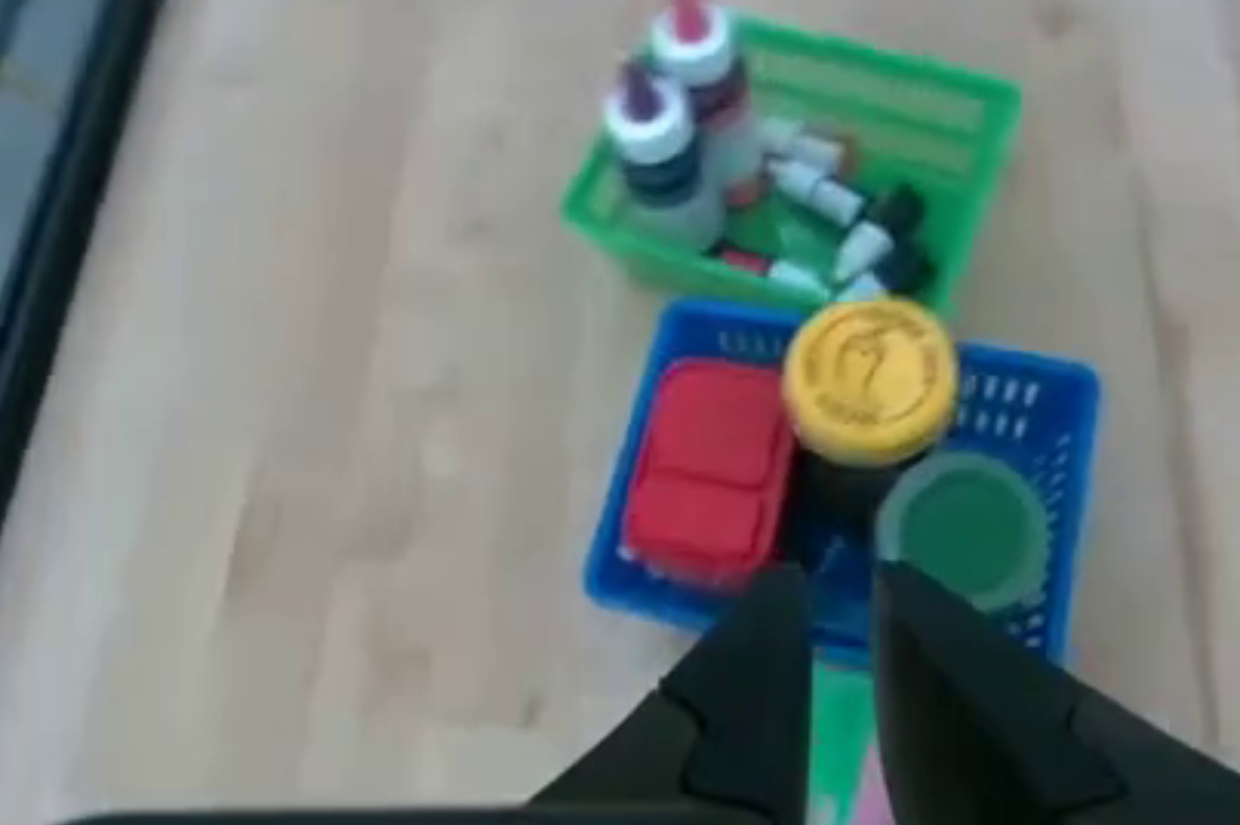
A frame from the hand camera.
Which way could the red can at pixel (x=703, y=463) slide in the image and risk hitting the green-capped jar at pixel (x=970, y=527), right or left?
Answer: Right
If a grasp were aimed at the exact centre of this view, on which side of the gripper would the yellow-capped jar at pixel (x=872, y=380) be, left or right?
Answer: Right
With y measured upward from the image's bottom edge, which of the yellow-capped jar at pixel (x=872, y=380) or the green-capped jar at pixel (x=970, y=527) comes first when sorting by y descending?
Answer: The yellow-capped jar
Suppose the red can at pixel (x=703, y=463) and the green-capped jar at pixel (x=970, y=527) trade spots. Would the red can at pixel (x=703, y=463) then be the one farther right in the image?
Answer: Yes
